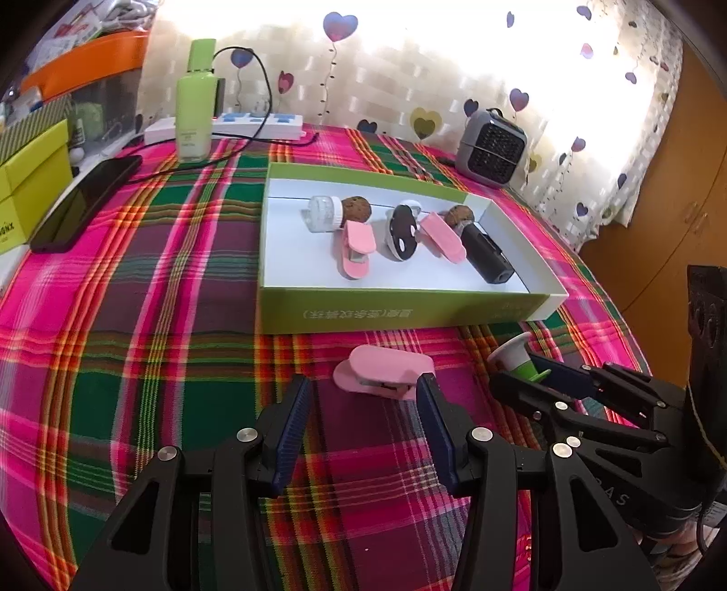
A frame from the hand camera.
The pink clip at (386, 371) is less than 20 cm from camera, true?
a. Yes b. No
a. Yes
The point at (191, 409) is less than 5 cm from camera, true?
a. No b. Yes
a. No
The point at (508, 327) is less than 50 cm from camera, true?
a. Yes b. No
a. Yes
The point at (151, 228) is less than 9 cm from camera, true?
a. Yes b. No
b. No
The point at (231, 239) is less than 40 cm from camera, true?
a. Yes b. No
a. Yes
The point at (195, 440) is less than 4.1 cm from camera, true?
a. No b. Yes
a. No
